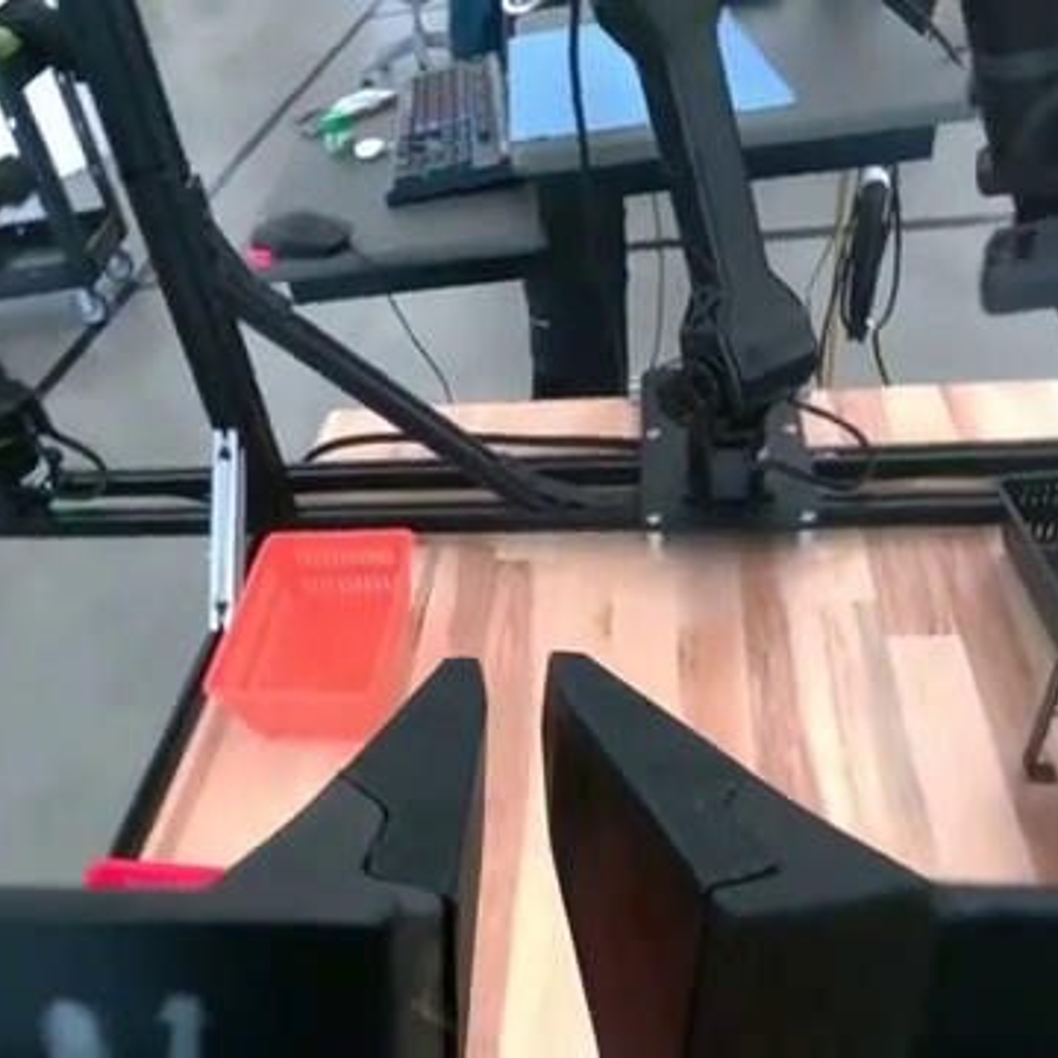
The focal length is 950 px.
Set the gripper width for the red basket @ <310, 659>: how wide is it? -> 13 cm
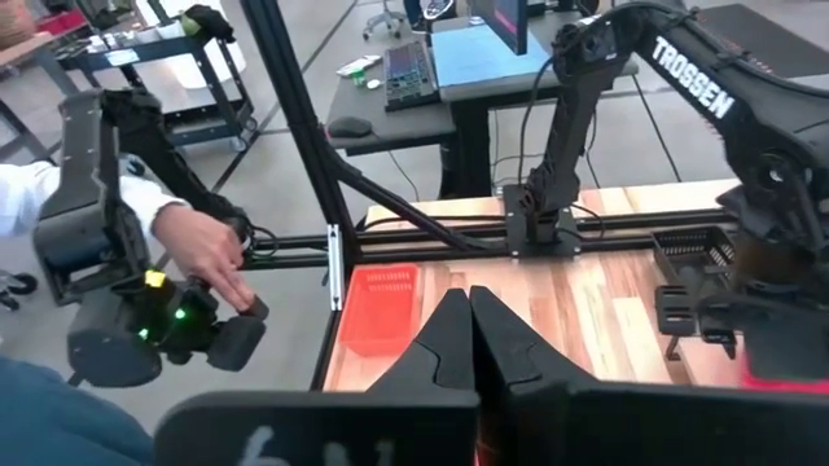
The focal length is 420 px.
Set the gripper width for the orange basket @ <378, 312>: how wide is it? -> 12 cm
